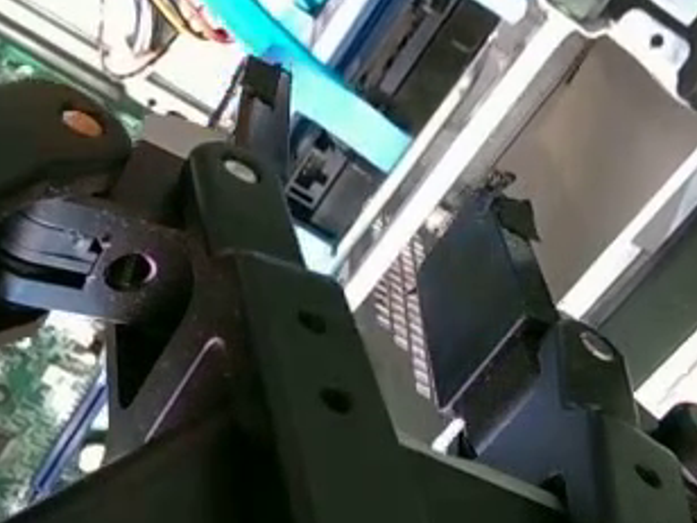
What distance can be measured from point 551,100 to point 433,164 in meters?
0.159

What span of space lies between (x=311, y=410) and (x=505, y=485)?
28 mm

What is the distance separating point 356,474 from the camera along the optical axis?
0.241 ft

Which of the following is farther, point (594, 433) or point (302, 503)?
point (594, 433)

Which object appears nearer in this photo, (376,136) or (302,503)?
(302,503)

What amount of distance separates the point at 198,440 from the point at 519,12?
13.6cm

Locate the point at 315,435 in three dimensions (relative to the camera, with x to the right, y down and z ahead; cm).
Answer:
(-0.3, 1.4, 7.5)

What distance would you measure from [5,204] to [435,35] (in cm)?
12.9

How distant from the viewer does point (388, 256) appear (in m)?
0.224

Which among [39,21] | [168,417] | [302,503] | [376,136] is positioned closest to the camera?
[302,503]

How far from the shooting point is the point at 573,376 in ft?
0.374

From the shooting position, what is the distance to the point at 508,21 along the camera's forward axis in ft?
0.617

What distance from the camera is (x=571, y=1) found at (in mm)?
195

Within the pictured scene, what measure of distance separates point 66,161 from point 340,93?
0.240 ft

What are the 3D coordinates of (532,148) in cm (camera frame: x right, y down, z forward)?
(7.1, -4.4, 34.7)

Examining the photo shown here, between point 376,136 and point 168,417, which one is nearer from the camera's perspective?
point 168,417

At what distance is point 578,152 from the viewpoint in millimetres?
300

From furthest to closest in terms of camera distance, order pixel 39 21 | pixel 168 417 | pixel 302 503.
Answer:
pixel 39 21, pixel 168 417, pixel 302 503

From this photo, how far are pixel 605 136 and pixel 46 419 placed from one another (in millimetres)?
295

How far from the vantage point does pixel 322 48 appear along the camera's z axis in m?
0.206

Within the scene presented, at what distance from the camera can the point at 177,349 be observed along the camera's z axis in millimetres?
100

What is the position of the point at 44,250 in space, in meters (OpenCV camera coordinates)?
(-0.034, -0.001, 0.099)

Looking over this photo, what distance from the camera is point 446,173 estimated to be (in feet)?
0.699
